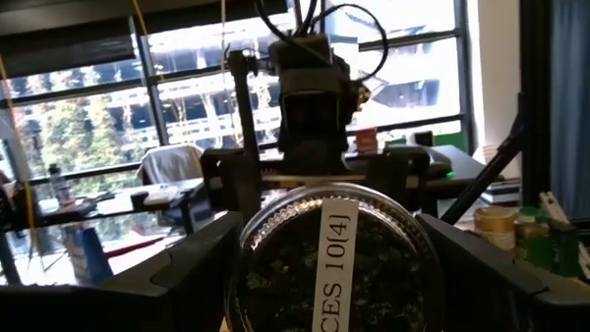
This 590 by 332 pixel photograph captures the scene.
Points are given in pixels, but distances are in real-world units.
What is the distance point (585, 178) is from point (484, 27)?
1.348 meters

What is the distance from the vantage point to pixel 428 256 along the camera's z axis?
0.261 ft

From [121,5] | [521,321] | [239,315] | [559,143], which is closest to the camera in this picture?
[521,321]

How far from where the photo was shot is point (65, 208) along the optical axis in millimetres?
1877

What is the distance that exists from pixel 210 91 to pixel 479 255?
313.6 centimetres

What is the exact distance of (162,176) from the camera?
2.915 metres

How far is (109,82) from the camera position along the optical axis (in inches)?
115.86

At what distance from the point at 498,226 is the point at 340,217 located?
0.524 metres

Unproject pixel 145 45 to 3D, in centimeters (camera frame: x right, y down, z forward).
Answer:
(-133.6, -107.3, 286.2)

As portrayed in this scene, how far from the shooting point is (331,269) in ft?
0.257

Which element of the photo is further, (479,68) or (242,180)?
(479,68)

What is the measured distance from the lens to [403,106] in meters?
3.030

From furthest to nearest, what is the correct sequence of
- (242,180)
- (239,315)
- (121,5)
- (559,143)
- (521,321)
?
(121,5), (559,143), (242,180), (239,315), (521,321)

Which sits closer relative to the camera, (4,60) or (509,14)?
(509,14)

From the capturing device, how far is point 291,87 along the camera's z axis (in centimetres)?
24.5

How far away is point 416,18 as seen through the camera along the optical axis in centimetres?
287.5

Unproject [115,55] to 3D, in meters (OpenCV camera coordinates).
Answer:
(-1.594, -0.982, 2.852)

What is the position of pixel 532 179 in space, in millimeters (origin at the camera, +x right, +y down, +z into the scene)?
(422, 24, 553)

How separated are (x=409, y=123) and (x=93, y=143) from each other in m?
3.026

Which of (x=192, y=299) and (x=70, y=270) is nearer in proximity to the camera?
(x=192, y=299)

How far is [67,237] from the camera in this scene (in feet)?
8.755

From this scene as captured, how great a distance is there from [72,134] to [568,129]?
416.1 centimetres

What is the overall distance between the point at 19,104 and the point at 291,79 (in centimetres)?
370.7
